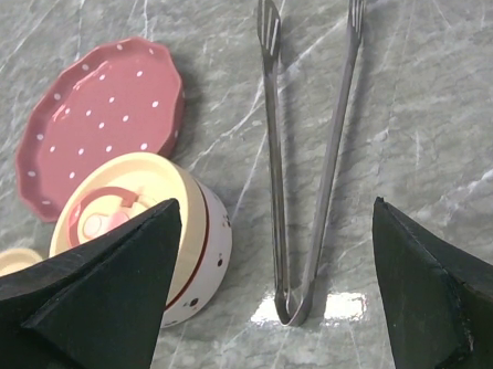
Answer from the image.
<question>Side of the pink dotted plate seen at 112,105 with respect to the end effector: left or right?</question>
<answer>left</answer>
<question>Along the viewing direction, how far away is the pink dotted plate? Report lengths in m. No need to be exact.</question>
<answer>around 0.43 m</answer>
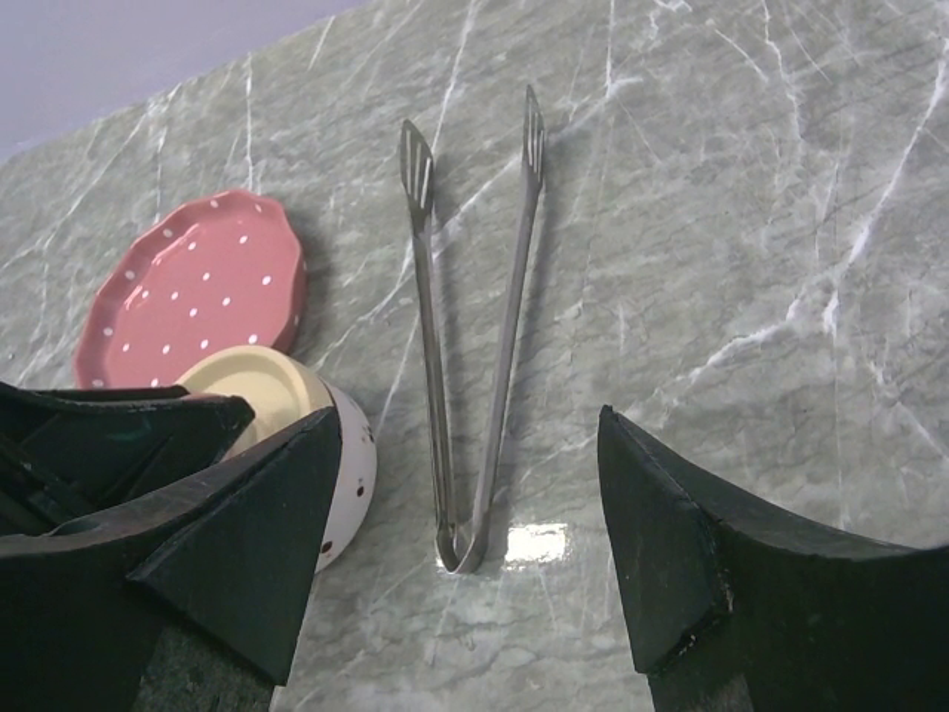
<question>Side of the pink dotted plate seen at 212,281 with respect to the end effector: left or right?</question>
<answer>left</answer>
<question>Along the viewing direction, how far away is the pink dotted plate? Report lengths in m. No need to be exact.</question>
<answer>around 0.42 m</answer>
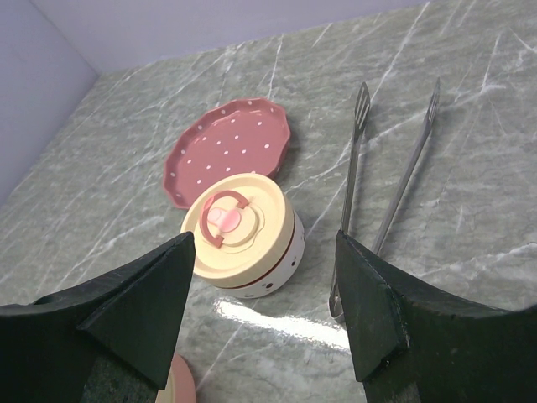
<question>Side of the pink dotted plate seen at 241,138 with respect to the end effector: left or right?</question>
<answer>left</answer>
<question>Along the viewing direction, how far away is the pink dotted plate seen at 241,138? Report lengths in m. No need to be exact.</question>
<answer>around 0.47 m</answer>
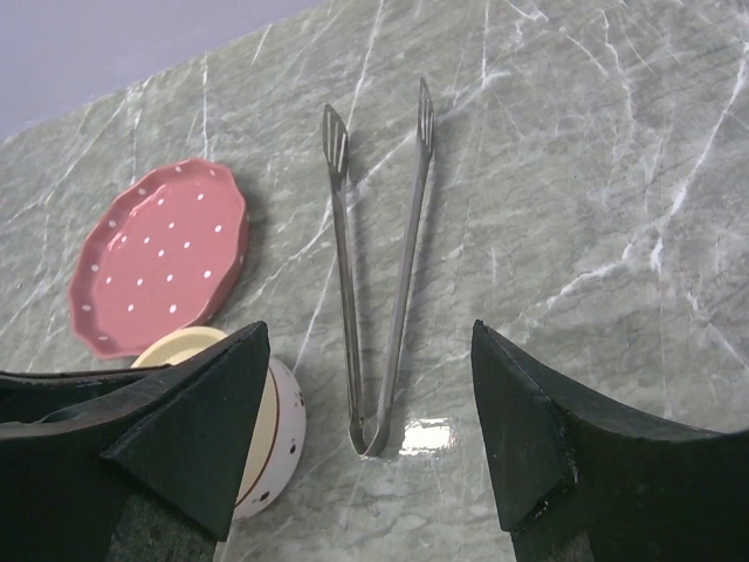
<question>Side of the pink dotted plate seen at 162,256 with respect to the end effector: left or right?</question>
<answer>left</answer>
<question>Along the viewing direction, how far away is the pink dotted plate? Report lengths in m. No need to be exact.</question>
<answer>around 0.42 m</answer>
